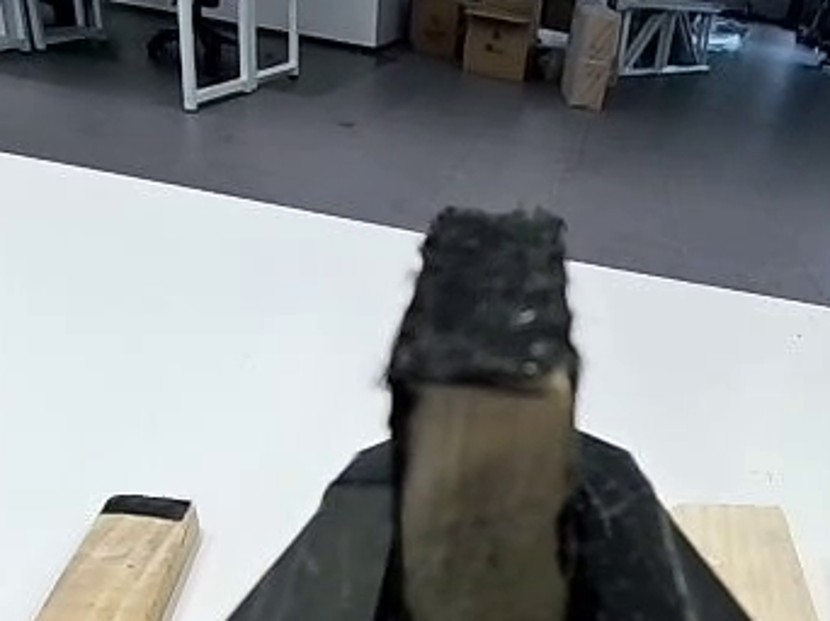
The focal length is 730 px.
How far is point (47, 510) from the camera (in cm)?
21.2
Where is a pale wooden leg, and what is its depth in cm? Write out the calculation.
Position in the image: (484, 496)
Endpoints: (401, 582), (564, 582)
Size in the image = 564 − 401 = 163 px
Physical size ≈ 1.3 cm
Distance = focal length × physical size / size in the image = 730 × 1.3 / 163 = 5.8 cm
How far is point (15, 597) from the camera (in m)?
0.19
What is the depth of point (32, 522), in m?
0.21
